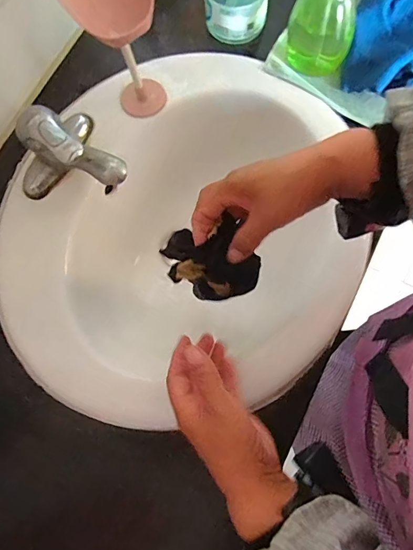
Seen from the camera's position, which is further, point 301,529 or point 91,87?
point 91,87

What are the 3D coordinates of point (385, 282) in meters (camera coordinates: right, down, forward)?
(0.587, 0.027, 1.293)

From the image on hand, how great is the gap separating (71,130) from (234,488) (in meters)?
0.468

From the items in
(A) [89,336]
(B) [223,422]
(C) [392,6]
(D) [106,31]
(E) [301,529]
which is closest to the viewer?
(E) [301,529]

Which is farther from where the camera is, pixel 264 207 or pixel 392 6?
pixel 392 6

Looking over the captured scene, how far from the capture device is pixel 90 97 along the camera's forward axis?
547 millimetres

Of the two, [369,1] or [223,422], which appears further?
[369,1]

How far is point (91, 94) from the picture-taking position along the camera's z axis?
0.548 metres

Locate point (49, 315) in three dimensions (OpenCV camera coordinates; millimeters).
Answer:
(-182, 49, 470)

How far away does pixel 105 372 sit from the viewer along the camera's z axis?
45.6 centimetres

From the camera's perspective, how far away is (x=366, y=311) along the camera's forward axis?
1.325 m

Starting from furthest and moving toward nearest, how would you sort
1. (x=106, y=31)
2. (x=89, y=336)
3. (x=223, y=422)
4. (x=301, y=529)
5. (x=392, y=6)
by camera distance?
(x=392, y=6) > (x=89, y=336) > (x=106, y=31) > (x=223, y=422) > (x=301, y=529)

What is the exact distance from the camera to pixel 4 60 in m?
0.507

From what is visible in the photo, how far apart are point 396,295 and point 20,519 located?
118.6 cm

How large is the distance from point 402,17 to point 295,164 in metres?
0.369

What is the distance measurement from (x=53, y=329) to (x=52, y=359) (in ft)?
0.112

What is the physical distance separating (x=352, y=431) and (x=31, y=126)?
1.834 feet

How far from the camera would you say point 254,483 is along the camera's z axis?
0.999 feet

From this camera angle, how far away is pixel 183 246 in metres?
0.397

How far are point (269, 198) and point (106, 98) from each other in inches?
12.95

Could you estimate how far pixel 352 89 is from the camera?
537 millimetres

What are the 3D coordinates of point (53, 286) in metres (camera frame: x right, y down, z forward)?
(-0.181, 0.015, 0.481)

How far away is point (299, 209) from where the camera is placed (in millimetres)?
334
